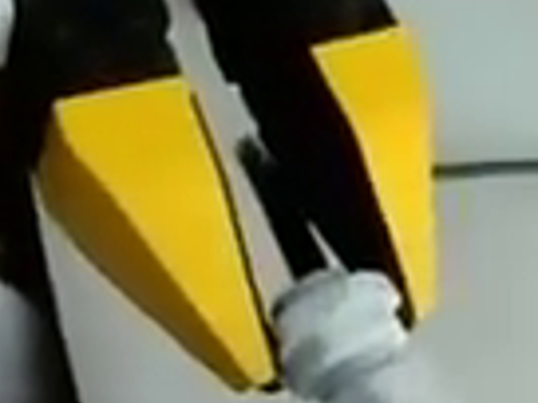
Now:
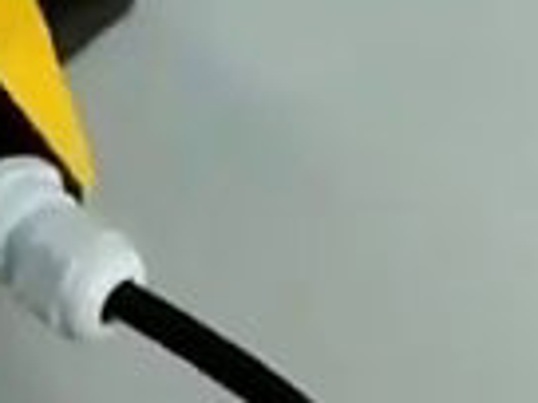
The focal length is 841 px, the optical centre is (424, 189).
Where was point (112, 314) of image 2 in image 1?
moved
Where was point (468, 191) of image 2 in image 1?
out of view
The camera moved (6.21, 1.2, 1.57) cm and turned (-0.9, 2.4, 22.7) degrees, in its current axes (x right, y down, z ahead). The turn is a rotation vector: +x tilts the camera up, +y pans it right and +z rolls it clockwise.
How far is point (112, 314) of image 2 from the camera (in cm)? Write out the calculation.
Match in image 1: it moved, so can't triangulate
Estimated depth ≈ 12.2 cm
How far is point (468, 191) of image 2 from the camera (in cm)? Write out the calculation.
Match in image 1: out of view, so can't triangulate
Estimated depth ≈ 33.8 cm
